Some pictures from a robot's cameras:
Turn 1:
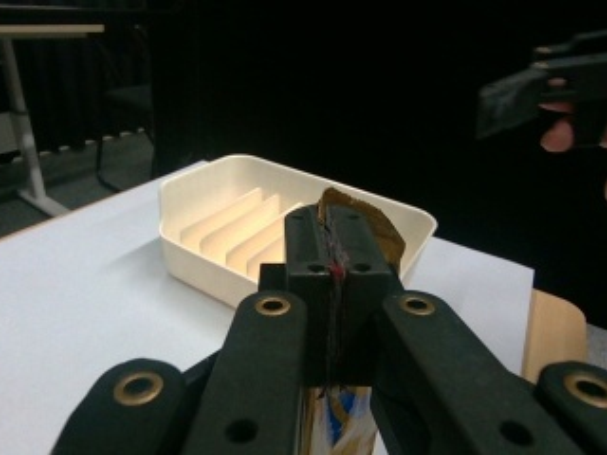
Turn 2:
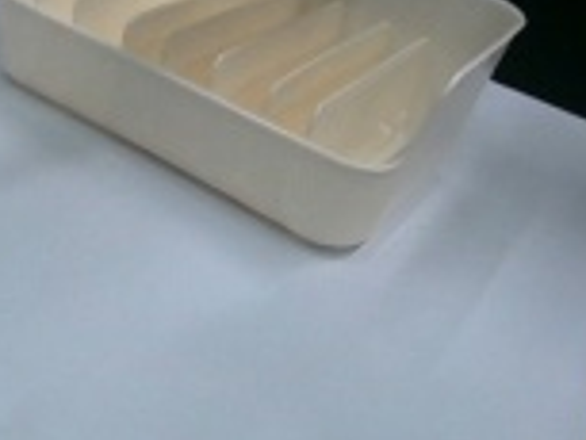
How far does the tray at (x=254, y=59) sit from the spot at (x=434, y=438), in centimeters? Somewhere around 18.0 cm.
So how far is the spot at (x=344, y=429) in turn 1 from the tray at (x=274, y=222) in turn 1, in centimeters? About 30.1 cm.
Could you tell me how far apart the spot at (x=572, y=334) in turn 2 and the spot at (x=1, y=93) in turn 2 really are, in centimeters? Roughly 29.0 cm.
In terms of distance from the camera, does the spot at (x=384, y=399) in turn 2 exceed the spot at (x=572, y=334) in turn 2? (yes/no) No.
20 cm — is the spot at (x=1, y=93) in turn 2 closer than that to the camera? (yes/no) No.
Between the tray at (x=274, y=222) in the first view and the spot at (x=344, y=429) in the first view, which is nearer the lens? The spot at (x=344, y=429) in the first view is closer to the camera.
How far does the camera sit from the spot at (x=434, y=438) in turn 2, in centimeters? It's about 29.6 cm away.
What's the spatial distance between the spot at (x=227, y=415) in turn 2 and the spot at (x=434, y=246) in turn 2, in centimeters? ~15.6 cm
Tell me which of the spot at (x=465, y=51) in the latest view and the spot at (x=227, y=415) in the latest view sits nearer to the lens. Going with the spot at (x=227, y=415) in the latest view.
